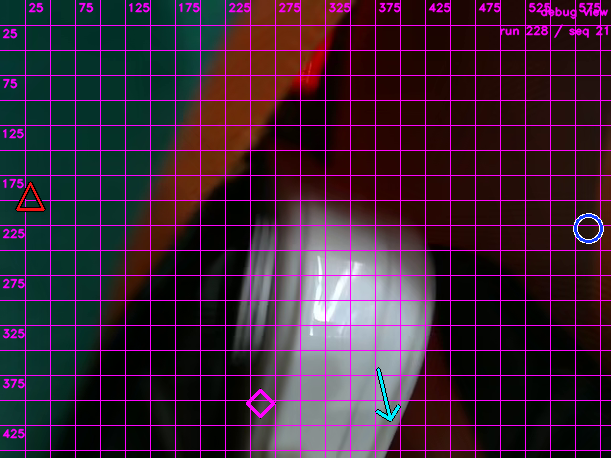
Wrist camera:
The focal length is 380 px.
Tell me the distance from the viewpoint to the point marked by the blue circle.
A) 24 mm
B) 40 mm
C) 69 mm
C)
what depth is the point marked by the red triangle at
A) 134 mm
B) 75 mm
B)
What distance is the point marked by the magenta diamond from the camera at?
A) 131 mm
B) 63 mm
B)
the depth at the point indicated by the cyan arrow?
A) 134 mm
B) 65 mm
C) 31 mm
B)
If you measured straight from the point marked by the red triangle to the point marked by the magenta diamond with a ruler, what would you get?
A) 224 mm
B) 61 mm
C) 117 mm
B)
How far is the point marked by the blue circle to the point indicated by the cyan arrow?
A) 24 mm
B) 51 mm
B)
